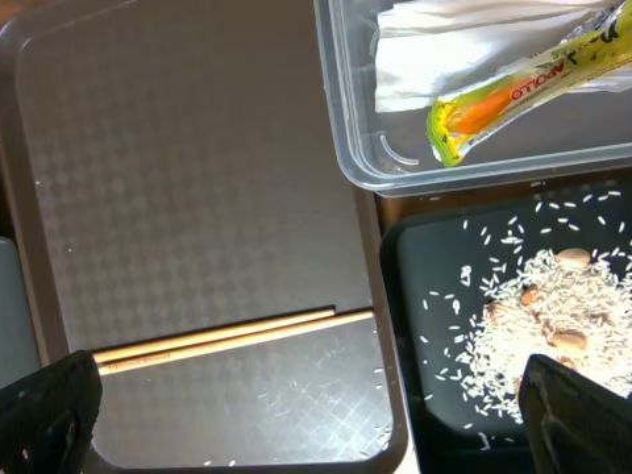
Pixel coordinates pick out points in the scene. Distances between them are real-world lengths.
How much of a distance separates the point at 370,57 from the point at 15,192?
1.036ft

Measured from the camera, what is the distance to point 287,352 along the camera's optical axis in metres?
0.32

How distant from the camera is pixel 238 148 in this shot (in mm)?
316

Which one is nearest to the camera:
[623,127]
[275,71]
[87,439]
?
[87,439]

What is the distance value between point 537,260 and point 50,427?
0.921 feet

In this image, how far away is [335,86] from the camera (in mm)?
268

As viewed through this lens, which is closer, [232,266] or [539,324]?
[539,324]

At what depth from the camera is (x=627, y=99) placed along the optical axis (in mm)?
257

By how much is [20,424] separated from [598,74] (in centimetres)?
29.6

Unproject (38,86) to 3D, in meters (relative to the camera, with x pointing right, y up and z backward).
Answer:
(-0.232, 0.126, -0.348)

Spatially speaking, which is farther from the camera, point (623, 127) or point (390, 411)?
point (390, 411)

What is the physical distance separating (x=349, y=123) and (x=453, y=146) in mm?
68

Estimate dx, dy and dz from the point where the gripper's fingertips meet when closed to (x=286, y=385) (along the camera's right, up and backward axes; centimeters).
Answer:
(-2.0, -7.8, -22.9)

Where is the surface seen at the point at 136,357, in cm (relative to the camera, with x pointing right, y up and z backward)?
(-15.0, -10.0, -35.1)

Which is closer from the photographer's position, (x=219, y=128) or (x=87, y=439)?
(x=87, y=439)

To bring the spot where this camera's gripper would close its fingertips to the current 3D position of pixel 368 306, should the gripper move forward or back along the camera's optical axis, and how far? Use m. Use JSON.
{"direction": "forward", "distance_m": 0.211}

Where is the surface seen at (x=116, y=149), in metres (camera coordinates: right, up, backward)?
(-0.160, 0.070, -0.338)

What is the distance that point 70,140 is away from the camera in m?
0.34

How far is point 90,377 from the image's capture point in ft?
0.30

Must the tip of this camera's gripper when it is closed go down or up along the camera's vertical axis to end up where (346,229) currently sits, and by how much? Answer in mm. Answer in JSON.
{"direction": "up", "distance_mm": 40}

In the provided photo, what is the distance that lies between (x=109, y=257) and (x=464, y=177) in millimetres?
279

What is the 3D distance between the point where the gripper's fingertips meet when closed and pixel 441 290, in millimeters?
218

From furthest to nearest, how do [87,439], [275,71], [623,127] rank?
[275,71], [623,127], [87,439]

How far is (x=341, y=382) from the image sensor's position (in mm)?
314

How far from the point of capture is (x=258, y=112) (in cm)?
31.0

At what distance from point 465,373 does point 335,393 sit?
3.67 inches

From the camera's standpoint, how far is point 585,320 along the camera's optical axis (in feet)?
0.90
